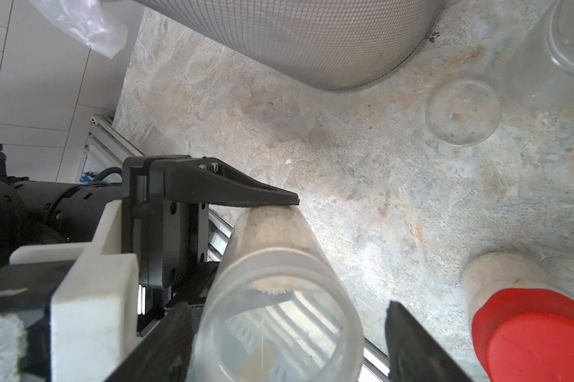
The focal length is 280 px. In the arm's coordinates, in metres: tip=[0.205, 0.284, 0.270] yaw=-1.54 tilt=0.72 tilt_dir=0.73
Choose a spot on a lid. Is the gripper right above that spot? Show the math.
Lid: at (543, 342)
Where the gripper would land: (394, 218)
Offset right in the picture ≈ 0.098 m
Offset up in the picture ≈ -0.045 m
Picture right, in the arm's axes = (cos(yaw), sin(yaw)) = (cos(-1.54), sin(-1.54)) = (0.031, -1.000)
Picture up, in the arm's axes = (-sin(yaw), cos(yaw)) = (1.000, 0.031)
Move = offset right × picture right + offset up × picture up = 0.098 × (0.031, -1.000) + (-0.045) × (1.000, 0.031) = (-0.042, -0.099) m
Goal = tip + move = (0.205, 0.284) + (-0.042, -0.099) = (0.163, 0.185) m
Length of the move = √((-0.042)² + (-0.099)²) = 0.108 m
Lined up (within 0.02 m)? 0.108 ≥ 0.02, so no
